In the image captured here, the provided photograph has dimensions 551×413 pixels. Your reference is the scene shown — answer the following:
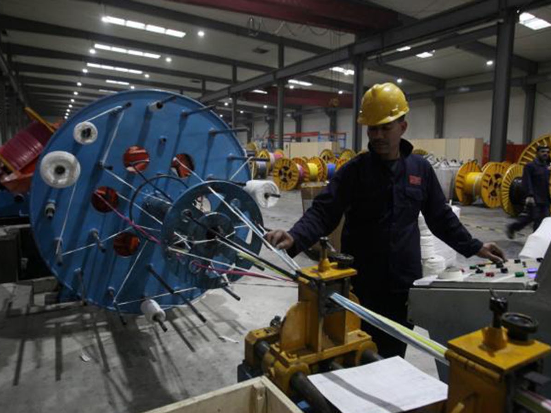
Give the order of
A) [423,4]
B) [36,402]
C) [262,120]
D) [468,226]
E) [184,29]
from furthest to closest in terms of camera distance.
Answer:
[262,120], [184,29], [423,4], [468,226], [36,402]

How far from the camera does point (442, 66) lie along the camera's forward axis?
14.2 metres

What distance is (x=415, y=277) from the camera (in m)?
1.71

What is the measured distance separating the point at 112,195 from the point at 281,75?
33.6ft

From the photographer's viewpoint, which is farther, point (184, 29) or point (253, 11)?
point (184, 29)

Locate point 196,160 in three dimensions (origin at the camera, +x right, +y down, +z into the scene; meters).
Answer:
(-0.51, -0.30, 2.49)

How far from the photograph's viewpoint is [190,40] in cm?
1118

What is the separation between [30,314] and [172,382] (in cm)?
135

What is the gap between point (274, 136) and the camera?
21.0 m

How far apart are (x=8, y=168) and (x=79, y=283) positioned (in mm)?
884

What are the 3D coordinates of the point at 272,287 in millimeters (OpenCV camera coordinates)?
(-30, 701, 3404)

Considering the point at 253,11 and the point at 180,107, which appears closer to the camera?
the point at 180,107

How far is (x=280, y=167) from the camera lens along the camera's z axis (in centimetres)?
1159

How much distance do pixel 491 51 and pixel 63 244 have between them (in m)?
12.6

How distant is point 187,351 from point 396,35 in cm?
813

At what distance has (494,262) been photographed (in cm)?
154

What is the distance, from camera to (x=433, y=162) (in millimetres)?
9830

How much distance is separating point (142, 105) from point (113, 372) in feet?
4.91

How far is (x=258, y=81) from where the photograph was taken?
12848mm

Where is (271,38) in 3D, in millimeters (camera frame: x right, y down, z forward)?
(-136, -4717, 11057)

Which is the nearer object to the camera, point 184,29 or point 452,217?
point 452,217

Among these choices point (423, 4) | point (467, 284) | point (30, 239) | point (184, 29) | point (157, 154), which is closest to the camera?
point (467, 284)

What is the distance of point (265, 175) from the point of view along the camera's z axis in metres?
12.0
